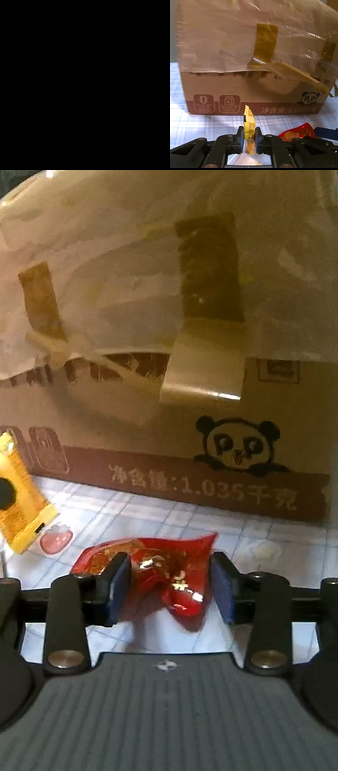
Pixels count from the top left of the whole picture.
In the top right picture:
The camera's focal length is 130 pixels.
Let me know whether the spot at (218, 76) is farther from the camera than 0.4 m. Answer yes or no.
no

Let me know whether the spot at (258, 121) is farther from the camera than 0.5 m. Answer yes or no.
no

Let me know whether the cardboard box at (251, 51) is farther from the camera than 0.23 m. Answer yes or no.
no

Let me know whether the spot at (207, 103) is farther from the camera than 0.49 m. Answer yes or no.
no

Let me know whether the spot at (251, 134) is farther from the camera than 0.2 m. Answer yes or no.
no

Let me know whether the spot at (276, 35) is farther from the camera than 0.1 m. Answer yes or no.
yes

